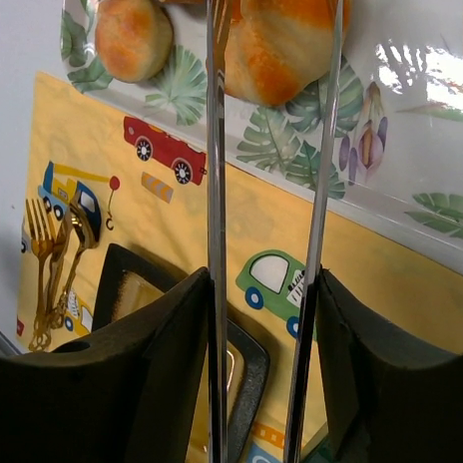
<question>Suppose a sheet of paper hides the photo's left half. Would most of the yellow placemat near (79, 133) be hidden? Answer in JSON.</question>
<answer>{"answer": "yes"}</answer>
<question>After giving the photo a quarter turn to the left, is the gripper below or above the bread near (135, 32)? Answer in JSON.</question>
<answer>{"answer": "above"}</answer>
